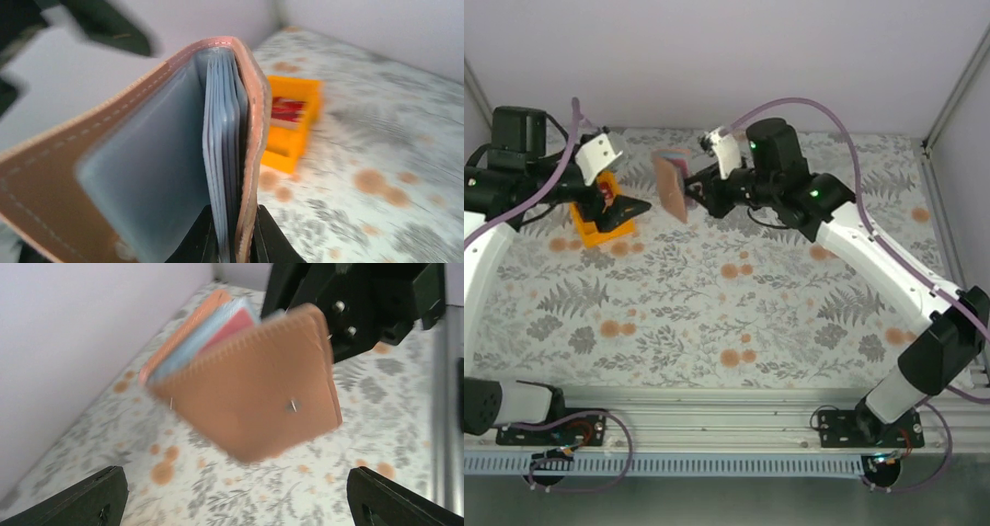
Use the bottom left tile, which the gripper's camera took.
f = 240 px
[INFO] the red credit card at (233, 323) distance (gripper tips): 7.6 cm
